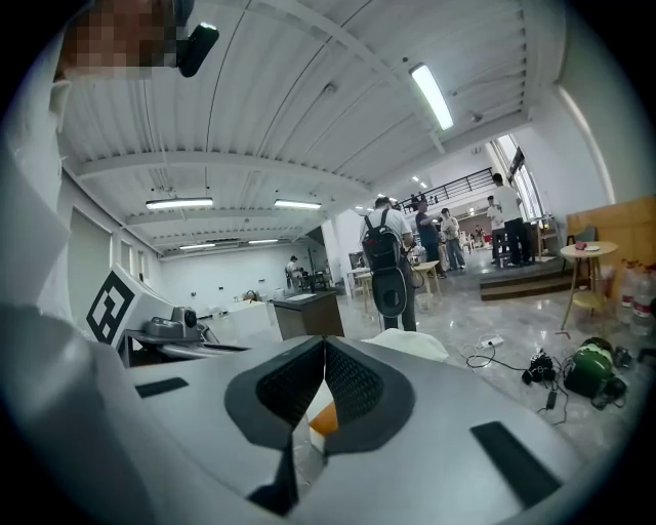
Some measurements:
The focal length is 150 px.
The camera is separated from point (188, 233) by 3.8 m.
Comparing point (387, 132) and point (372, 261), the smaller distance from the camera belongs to point (372, 261).
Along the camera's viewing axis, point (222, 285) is 4.6 m out.
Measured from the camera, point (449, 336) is 1.3 m away.
